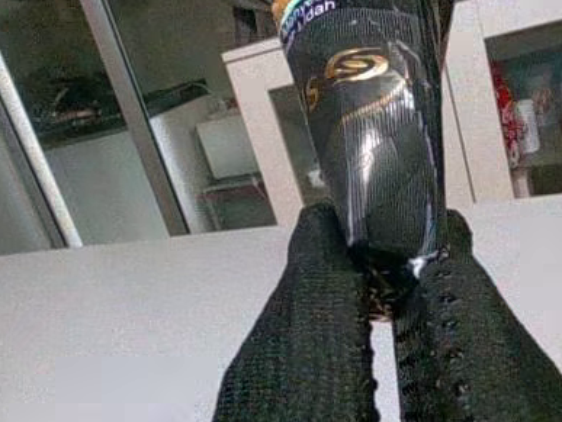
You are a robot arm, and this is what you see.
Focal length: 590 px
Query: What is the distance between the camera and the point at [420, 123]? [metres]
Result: I'd say 0.099 m.
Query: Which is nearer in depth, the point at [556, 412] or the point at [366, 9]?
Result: The point at [556, 412] is the nearer one.
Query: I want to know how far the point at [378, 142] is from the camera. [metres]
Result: I'd say 0.096 m.
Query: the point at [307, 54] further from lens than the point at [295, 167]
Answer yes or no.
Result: No.
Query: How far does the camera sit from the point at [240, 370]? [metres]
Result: 0.069 m from the camera.
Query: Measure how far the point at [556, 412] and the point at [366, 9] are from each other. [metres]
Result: My estimate is 0.082 m.
